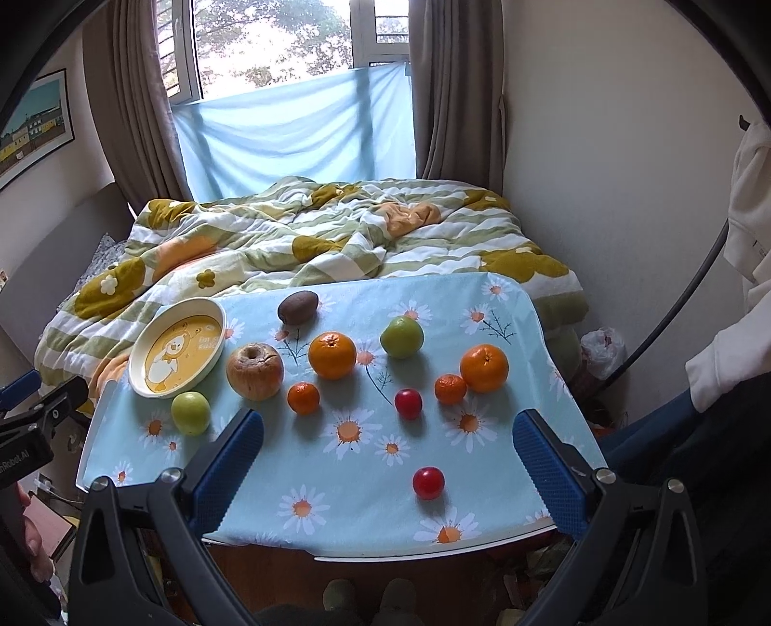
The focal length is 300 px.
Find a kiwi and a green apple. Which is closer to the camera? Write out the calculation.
Kiwi: at (298, 307), depth ~ 41.5 cm
Green apple: at (191, 413), depth ~ 28.6 cm
Compare the depths: 28.6 < 41.5
Answer: green apple
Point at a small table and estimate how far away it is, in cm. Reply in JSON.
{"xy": [386, 554], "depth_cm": 22.0}
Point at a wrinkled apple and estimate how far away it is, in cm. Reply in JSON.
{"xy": [254, 371], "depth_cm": 30.6}
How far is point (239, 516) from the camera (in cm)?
24.2
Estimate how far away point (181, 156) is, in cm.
110.3
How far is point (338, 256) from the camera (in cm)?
72.0
